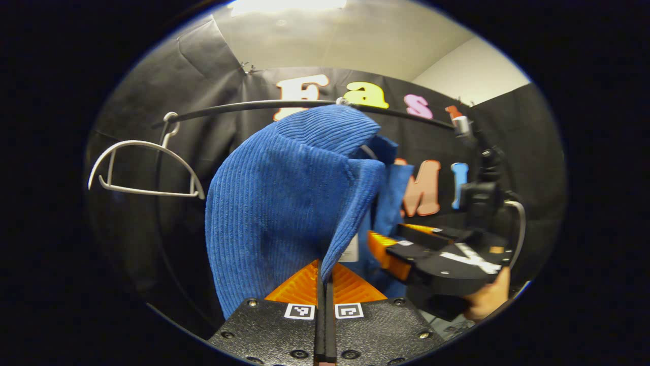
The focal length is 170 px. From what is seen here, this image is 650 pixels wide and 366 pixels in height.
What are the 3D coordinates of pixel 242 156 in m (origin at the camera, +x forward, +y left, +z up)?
(0.122, 0.068, 0.027)

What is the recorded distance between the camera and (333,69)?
77.2cm

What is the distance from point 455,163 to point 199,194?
1088mm

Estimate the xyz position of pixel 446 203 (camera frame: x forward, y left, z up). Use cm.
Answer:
(62.4, -59.9, -9.9)

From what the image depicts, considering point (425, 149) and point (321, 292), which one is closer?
point (321, 292)

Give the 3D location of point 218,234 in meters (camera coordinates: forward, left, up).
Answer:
(0.104, 0.084, -0.045)

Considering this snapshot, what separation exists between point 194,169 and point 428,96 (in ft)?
4.45

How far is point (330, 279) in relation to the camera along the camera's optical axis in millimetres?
100

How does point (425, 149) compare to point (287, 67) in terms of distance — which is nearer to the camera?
point (425, 149)

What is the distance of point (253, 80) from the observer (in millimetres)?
733

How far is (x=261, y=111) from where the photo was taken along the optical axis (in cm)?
68.9

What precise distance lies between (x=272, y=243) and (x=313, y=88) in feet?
2.77

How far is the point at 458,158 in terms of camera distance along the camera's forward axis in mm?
653

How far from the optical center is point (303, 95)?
0.69 metres

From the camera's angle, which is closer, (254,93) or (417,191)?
(417,191)

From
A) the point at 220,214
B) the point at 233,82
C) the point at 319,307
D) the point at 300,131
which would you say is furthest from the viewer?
the point at 233,82

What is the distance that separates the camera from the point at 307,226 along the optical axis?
5.44 inches

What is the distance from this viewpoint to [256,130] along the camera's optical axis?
673 mm

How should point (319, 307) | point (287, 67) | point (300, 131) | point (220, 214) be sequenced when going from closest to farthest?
1. point (319, 307)
2. point (220, 214)
3. point (300, 131)
4. point (287, 67)

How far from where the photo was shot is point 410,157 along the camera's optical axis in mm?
655

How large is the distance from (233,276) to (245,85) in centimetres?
108.0

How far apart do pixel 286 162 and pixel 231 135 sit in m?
0.67

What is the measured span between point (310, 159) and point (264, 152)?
0.04 m
